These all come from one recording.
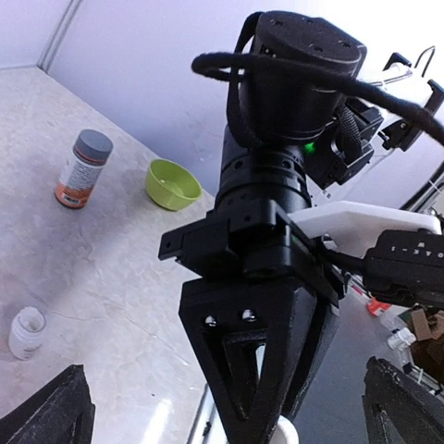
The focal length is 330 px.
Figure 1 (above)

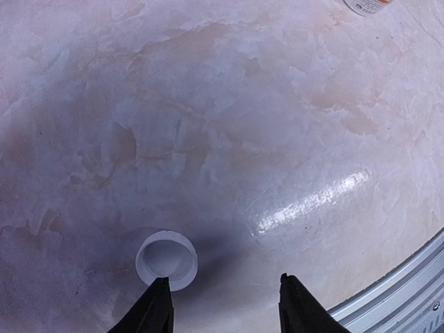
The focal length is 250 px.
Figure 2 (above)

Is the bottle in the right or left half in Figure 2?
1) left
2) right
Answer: 2) right
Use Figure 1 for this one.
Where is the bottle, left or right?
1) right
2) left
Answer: 2) left
